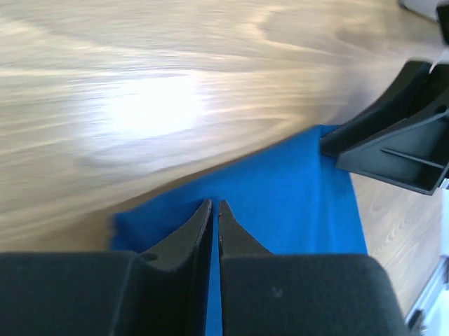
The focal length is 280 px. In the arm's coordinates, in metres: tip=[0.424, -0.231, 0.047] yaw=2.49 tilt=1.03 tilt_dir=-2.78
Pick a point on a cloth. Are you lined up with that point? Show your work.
Cloth: at (287, 194)
Where the gripper would land if lowered vertically: (196, 201)
Error right in the image ≈ 0.079 m
Error up in the image ≈ -0.003 m
Image right, in the arm's axes = (cos(yaw), sin(yaw)) = (cos(2.49), sin(2.49)) = (-0.795, 0.606)
Image up, in the arm's axes = (-sin(yaw), cos(yaw)) = (-0.606, -0.795)
Move = error right × image right + error up × image up = 0.079 × (-0.795, 0.606) + (-0.003) × (-0.606, -0.795) = (-0.061, 0.050) m
Target = tip + move = (0.424, -0.231) + (-0.061, 0.050) = (0.363, -0.181) m
Length of the move = √((-0.061)² + 0.050²) = 0.079 m
Lined up (within 0.02 m)? 0.079 ≥ 0.02, so no
